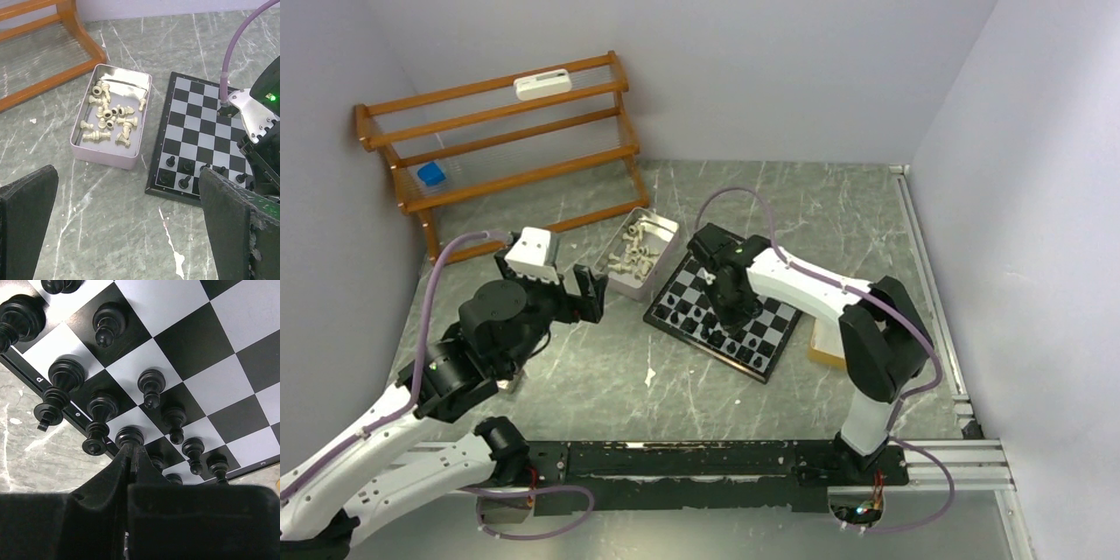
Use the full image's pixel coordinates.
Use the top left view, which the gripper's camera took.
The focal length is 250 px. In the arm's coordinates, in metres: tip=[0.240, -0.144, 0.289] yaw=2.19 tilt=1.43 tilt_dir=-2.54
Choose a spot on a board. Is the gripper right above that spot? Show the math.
Board: pixel (200, 125)
Going straight down, the gripper lands at: (107, 244)
Error right in the picture ≈ 0.165 m
Error up in the picture ≈ 0.223 m
Picture right, in the arm's axes = (cos(yaw), sin(yaw)) = (cos(2.19), sin(2.19)) = (-0.580, 0.814)
Picture up, in the arm's axes = (-sin(yaw), cos(yaw)) = (-0.814, -0.580)
Move = error right * picture right + error up * picture up = 0.165 * (-0.580, 0.814) + 0.223 * (-0.814, -0.580) = (-0.277, 0.005) m
Target = tip + move = (0.240, -0.144) + (-0.277, 0.005) = (-0.037, -0.139) m
Length of the move = sqrt((-0.277)^2 + 0.005^2) = 0.277 m
Lined up (within 0.02 m)? 0.277 >= 0.02, so no
